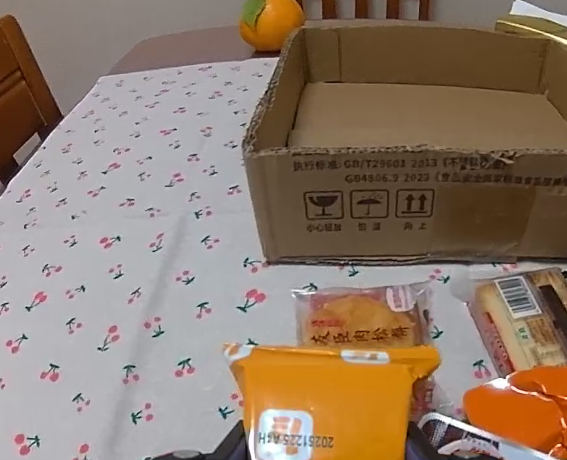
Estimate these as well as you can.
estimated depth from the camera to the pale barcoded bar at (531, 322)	21.5 cm
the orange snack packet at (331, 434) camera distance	11.7 cm
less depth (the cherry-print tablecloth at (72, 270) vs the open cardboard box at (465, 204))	the open cardboard box
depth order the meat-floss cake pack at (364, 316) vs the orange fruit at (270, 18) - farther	the orange fruit
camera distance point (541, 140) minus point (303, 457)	24.3 cm
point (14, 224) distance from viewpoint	36.1 cm
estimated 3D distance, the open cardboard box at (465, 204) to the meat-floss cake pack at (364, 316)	8.3 cm
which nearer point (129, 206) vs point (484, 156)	point (484, 156)
